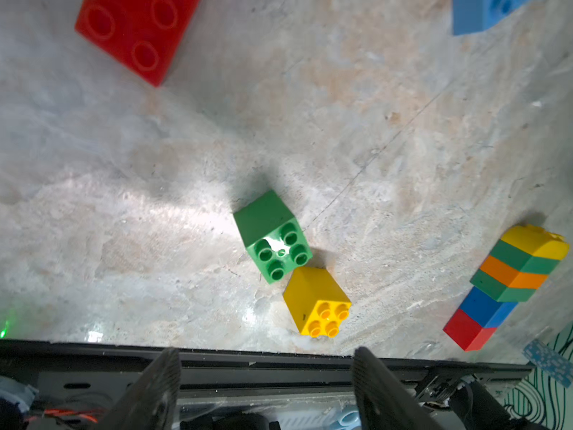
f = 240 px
The depth at the spot at pixel (378,141) is 18 cm.
From where the picture was taken, the spot at pixel (53,160) is about 11 cm away.
From the viewpoint of this photo, the spot at pixel (363,96) is 16 cm away.
